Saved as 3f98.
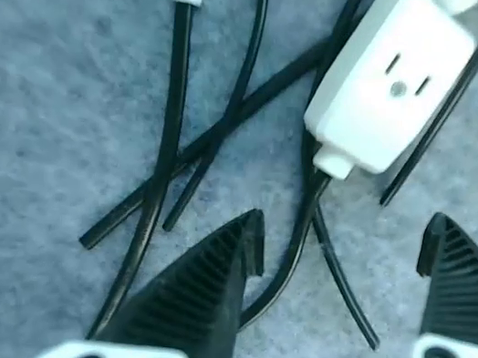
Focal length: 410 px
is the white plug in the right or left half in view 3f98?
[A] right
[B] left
[A]
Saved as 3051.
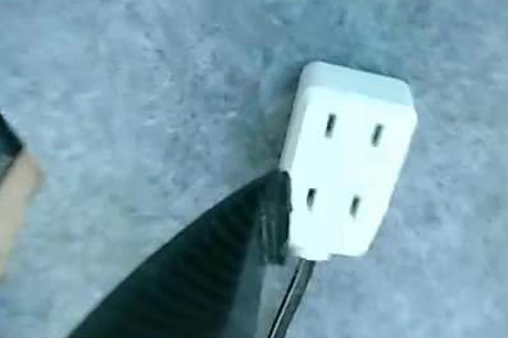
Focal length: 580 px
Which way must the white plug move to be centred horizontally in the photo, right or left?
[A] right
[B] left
[B]
